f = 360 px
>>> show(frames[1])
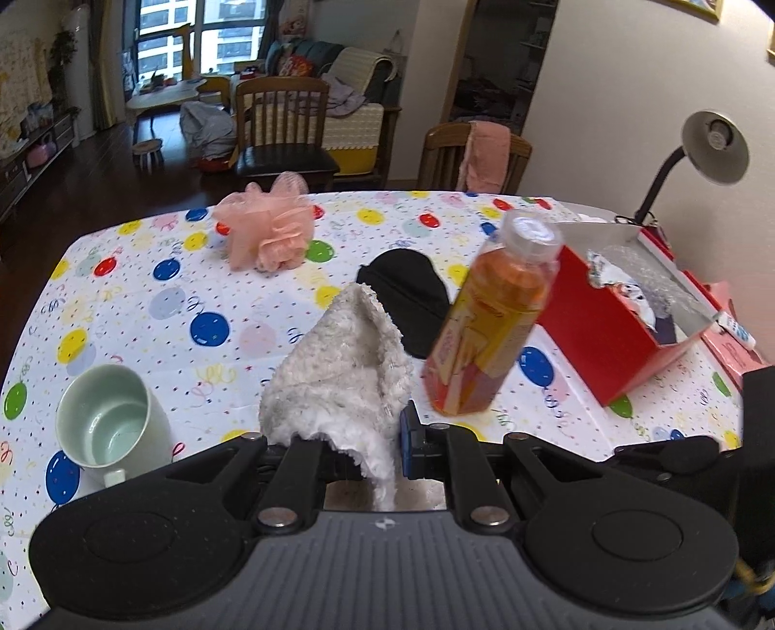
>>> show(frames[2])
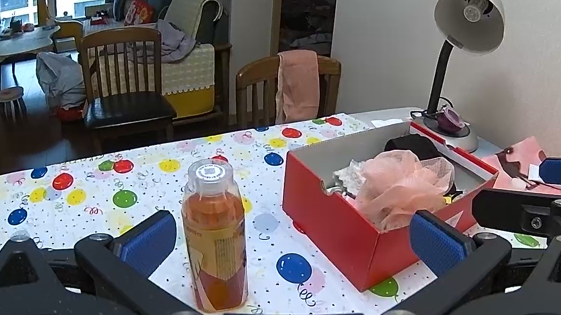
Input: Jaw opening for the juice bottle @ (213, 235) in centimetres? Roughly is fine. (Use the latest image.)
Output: About 6cm
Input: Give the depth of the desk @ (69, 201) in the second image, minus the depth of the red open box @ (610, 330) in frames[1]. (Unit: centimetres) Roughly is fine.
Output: 19cm
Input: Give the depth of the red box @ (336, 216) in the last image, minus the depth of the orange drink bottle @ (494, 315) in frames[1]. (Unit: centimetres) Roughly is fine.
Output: 21cm
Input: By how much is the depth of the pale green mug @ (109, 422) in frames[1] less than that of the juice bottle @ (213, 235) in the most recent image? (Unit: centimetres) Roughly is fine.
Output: 10cm
